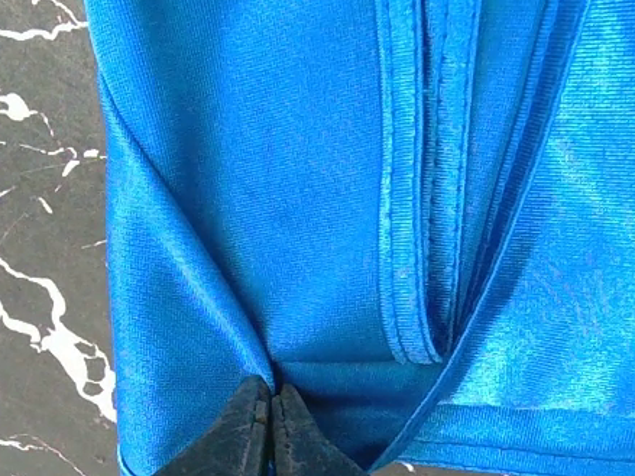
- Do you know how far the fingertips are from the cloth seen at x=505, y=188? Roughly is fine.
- About 0.07 metres from the cloth seen at x=505, y=188.
